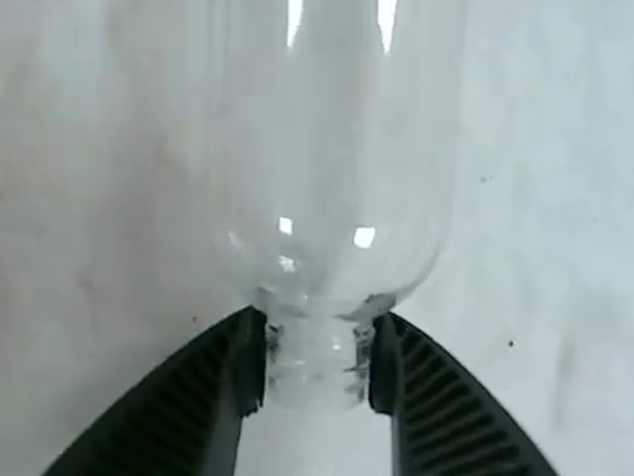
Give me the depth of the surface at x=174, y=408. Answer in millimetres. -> Looks like 109 millimetres.
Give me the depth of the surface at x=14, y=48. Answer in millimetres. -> Looks like 138 millimetres.
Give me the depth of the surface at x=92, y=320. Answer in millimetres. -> Looks like 142 millimetres.
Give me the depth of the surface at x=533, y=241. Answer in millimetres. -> Looks like 156 millimetres.
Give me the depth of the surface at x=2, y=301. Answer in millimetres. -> Looks like 137 millimetres.
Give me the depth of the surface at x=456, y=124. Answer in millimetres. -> Looks like 153 millimetres.
